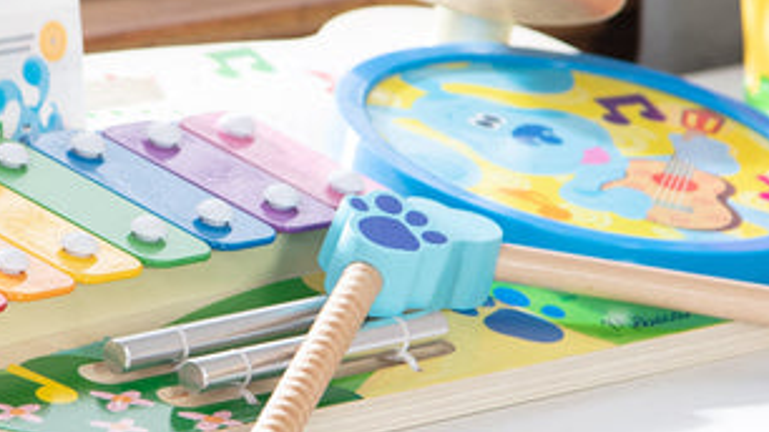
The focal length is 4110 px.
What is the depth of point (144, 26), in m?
1.47
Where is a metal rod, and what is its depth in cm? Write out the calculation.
Location: (287, 345)
Opposite edges: (177, 378), (448, 325)
Span in pixels = √((448 − 177)² + (378 − 325)²) = 276 px
Actual span ≈ 7.7 cm
Depth = focal length × actual span / span in pixels = 4110 × 7.7 / 276 = 114.7 cm
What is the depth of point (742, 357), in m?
1.23
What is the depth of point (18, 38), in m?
1.26
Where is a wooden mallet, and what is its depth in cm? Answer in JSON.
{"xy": [478, 262], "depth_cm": 118.7}
